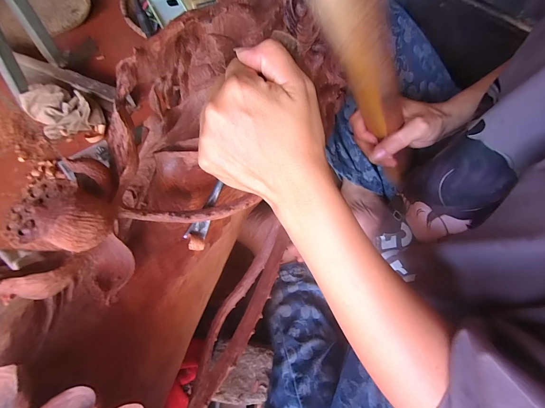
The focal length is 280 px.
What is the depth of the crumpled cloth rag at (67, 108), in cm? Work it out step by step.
Edges: (22, 108), (102, 108)
Real span: about 16.2 cm
Span in pixels = 102 - 22 = 80 px
Depth = focal length * real span / span in pixels = 280 * 16.2 / 80 = 56.7 cm
